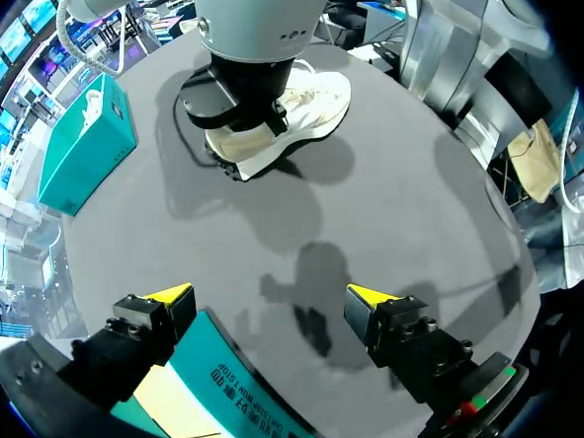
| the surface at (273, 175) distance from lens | 33.4 centimeters |
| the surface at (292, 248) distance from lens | 30.1 centimeters |
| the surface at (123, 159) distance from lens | 37.1 centimeters |
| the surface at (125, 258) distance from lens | 30.6 centimeters |
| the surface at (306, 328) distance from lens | 26.8 centimeters |
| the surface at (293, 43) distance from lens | 11.2 centimeters |
